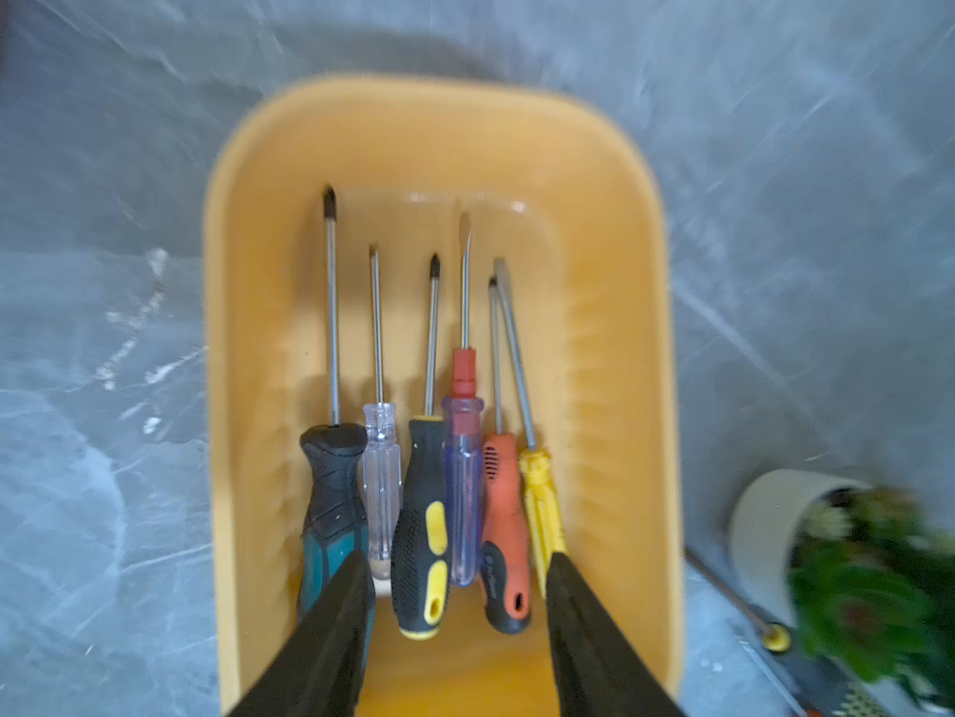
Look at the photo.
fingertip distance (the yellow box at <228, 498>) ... 8 centimetres.
